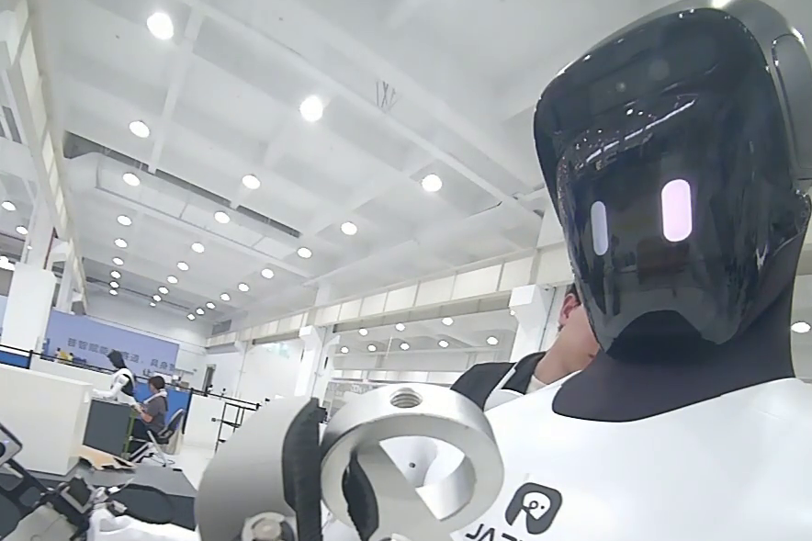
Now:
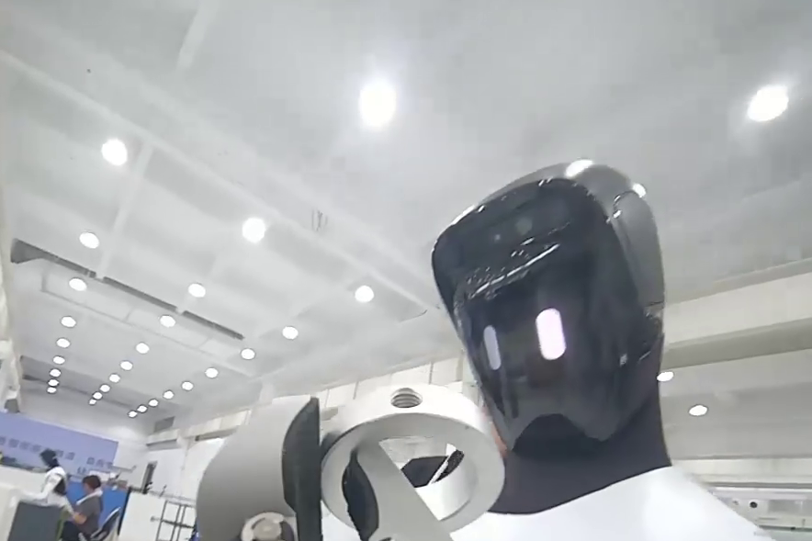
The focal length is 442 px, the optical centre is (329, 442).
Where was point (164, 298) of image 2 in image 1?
[218, 192]
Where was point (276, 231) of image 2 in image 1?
[337, 109]
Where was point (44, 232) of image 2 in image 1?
[94, 123]
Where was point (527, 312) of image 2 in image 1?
[647, 185]
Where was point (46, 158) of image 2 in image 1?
[91, 37]
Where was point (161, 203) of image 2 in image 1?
[212, 81]
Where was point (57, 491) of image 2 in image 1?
[125, 391]
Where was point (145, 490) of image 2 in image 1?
[206, 392]
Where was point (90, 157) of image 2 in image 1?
[136, 34]
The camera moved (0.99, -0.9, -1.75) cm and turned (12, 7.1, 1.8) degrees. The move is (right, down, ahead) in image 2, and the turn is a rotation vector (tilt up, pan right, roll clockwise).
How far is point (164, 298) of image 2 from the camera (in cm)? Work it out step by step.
In image 1: (218, 192)
Lens distortion: small
Corrected for the turn = (218, 192) rotated by (-12, -7.1, -1.8) degrees = (164, 300)
Parallax in y = 300 - 298 = 2 px, too small to triangulate
Depth by eye ≈ 689.6 cm
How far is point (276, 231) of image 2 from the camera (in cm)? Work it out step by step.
In image 1: (337, 109)
Lens distortion: too large to triangulate
Depth by eye ≈ 513.6 cm
